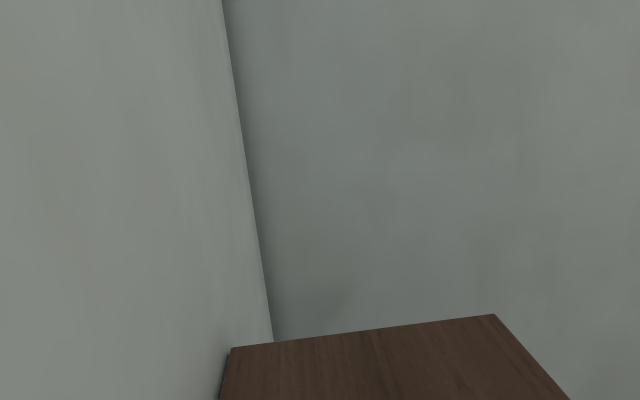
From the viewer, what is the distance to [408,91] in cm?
62.3

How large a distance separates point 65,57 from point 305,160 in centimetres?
49.5

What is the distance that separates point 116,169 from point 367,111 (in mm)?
489

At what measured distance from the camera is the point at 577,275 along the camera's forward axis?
2.414 ft

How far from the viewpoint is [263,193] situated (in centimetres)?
65.2

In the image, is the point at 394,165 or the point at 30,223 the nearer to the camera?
the point at 30,223

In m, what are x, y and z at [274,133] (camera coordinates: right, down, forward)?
(-0.070, -0.102, 0.626)

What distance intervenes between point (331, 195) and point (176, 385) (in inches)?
18.07

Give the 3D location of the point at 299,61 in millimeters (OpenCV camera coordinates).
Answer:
(-30, -204, 600)

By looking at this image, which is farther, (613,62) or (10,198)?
(613,62)

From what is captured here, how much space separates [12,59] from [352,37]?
531mm

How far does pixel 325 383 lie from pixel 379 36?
0.48 m

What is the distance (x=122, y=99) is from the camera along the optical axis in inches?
7.80

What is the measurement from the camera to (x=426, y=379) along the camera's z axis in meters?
0.30

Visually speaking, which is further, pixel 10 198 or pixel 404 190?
pixel 404 190

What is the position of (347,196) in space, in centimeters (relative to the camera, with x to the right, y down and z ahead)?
(4.5, -0.6, 66.3)

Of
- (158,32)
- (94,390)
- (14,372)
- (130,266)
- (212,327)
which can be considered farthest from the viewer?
(212,327)

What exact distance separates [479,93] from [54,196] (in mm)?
621

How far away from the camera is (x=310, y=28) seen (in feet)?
1.93

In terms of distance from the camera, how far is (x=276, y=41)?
0.59 meters

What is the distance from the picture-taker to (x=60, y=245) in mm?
135

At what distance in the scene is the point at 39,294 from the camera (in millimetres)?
122

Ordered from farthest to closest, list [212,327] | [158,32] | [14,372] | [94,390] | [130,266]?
1. [212,327]
2. [158,32]
3. [130,266]
4. [94,390]
5. [14,372]
